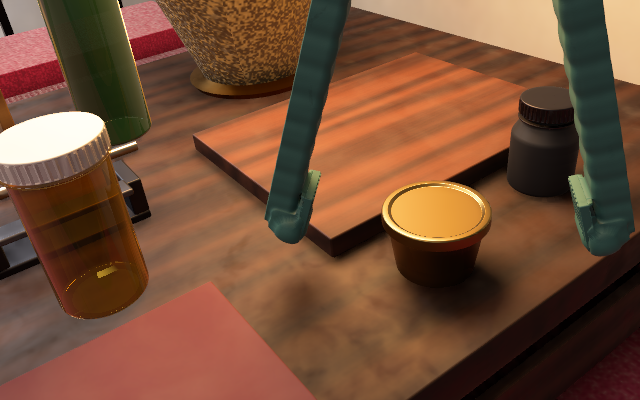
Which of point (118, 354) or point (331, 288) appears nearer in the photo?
point (118, 354)

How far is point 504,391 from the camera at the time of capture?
0.426 metres

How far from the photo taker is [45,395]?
0.346 metres

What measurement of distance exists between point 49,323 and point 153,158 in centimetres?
25.2

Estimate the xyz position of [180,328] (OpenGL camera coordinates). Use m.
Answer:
(-0.092, -0.084, -0.383)

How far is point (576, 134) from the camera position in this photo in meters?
0.494

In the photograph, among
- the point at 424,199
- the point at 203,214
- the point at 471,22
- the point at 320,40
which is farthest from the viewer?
the point at 471,22

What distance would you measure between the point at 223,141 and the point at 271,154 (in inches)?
2.61

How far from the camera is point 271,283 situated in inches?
17.99

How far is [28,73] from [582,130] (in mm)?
1178

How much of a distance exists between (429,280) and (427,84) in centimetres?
34.1

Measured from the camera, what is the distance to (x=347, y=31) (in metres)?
0.964

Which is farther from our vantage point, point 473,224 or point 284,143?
point 473,224

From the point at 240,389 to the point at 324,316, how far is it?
10.1cm

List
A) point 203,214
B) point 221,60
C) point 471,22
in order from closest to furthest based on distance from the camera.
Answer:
1. point 203,214
2. point 221,60
3. point 471,22

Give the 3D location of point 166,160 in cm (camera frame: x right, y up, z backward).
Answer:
(-17.0, 4.4, -64.3)

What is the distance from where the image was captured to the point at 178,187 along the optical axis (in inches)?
23.33

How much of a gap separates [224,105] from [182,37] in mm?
102

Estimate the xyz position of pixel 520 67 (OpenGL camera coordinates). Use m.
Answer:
(0.266, 0.176, -0.772)

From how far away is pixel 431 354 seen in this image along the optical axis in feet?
1.260

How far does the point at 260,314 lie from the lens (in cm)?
42.9

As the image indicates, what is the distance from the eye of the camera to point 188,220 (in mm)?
541

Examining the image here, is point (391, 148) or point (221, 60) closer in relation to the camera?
point (391, 148)
